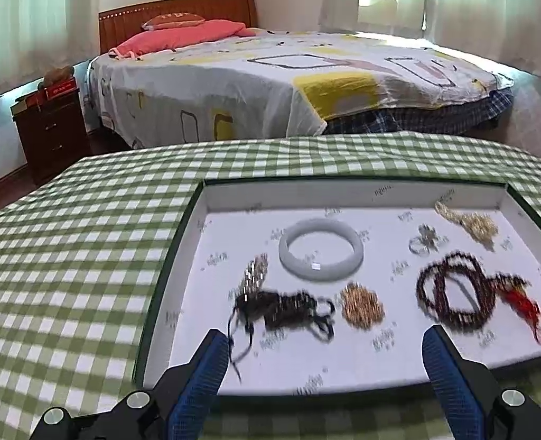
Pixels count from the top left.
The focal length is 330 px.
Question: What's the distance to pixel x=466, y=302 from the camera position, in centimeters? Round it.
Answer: Pixel x=466, y=302 lies at roughly 21cm from the camera.

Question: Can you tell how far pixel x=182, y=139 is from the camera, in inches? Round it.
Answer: Pixel x=182, y=139 is at a depth of 36in.

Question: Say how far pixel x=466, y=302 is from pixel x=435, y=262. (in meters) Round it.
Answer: Between pixel x=466, y=302 and pixel x=435, y=262, the distance is 0.05m.

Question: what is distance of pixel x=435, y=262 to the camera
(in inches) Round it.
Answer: The range from the camera to pixel x=435, y=262 is 10in.

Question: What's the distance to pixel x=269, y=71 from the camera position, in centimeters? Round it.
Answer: The distance between the lens and pixel x=269, y=71 is 61cm.

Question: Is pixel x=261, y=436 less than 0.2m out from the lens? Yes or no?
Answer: Yes

